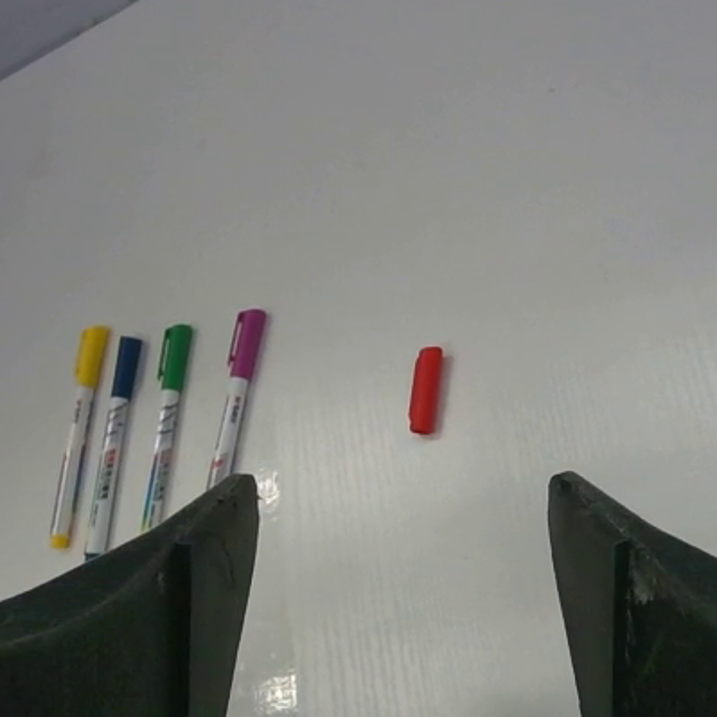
<question>If a divider were set up midway between the purple-capped pen @ column 248, row 322 and the red pen cap @ column 428, row 367, which compartment would the purple-capped pen @ column 248, row 322 end up in, from the camera's view: right or left?</question>
<answer>left</answer>
<question>If a hook dragged the purple-capped pen @ column 248, row 322 horizontally until it reached the nearer side edge of the picture, would it move left or right?</question>
<answer>left</answer>
